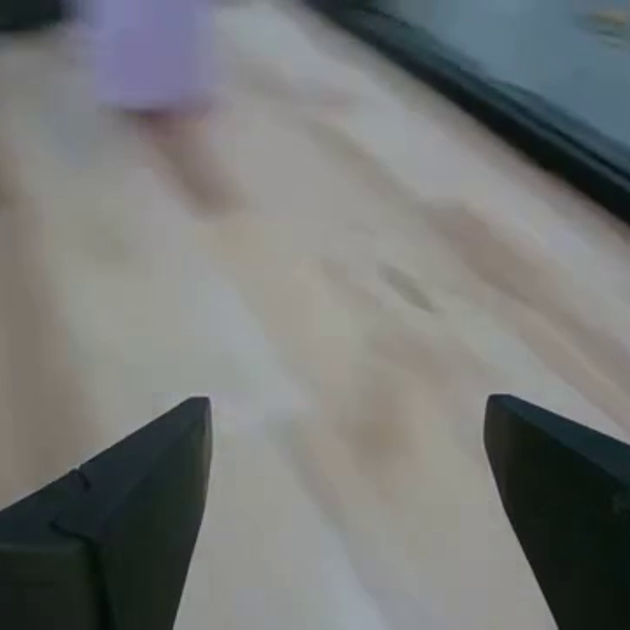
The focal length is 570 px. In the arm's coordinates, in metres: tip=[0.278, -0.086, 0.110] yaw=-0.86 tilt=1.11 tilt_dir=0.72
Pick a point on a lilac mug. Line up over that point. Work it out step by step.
Lilac mug: at (153, 51)
Where the gripper would land: (326, 612)
Offset right in the image ≈ -0.113 m
Offset up in the image ≈ 0.350 m
Image right, in the arm's axes = (cos(yaw), sin(yaw)) = (cos(-0.86), sin(-0.86)) = (0.652, -0.758)
Image up, in the arm's axes = (-sin(yaw), cos(yaw)) = (0.758, 0.652)
Move = offset right * image right + offset up * image up = -0.113 * (0.652, -0.758) + 0.350 * (0.758, 0.652) = (0.192, 0.314) m
New position = tip + move = (0.278, -0.086) + (0.192, 0.314) = (0.470, 0.228) m
Distance to move = sqrt(0.192^2 + 0.314^2) = 0.368 m
Already lined up (within 0.02 m)? 0.368 >= 0.02, so no
